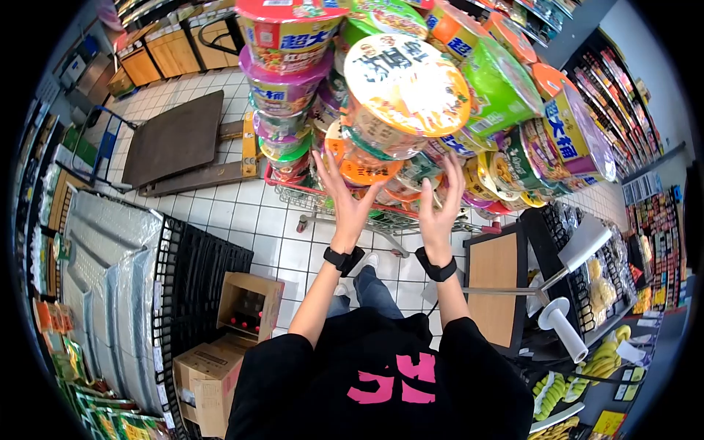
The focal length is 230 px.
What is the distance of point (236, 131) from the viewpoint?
1.57 m

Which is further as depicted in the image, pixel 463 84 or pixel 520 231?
pixel 520 231

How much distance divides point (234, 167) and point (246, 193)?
0.713 feet

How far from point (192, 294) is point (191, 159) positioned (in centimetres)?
104.6

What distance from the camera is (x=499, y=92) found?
196 mm

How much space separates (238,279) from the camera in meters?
1.06

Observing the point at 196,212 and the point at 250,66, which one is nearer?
the point at 250,66

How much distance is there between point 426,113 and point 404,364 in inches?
12.91

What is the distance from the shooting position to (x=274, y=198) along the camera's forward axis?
1574 mm

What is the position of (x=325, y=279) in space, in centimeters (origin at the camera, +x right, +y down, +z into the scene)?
(-6.0, 11.6, 40.6)

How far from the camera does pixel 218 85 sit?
173.8cm

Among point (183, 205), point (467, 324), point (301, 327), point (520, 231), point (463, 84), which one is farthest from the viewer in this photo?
point (183, 205)

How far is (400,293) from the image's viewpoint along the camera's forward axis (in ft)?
4.91

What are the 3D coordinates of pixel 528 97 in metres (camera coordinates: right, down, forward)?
(0.215, -0.150, 0.191)

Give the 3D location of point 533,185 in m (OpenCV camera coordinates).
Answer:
(0.296, -0.053, 0.291)

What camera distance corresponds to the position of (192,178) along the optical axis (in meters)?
1.45

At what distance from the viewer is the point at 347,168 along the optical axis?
38.9 centimetres

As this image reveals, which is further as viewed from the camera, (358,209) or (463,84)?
(358,209)

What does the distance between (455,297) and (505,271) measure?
1.02 metres

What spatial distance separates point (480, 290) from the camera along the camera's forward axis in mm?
1255

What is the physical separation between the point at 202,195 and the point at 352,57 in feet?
5.84

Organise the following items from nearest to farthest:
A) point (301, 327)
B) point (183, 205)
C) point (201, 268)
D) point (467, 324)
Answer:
point (467, 324) → point (301, 327) → point (201, 268) → point (183, 205)

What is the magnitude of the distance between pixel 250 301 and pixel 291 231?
21.61 inches
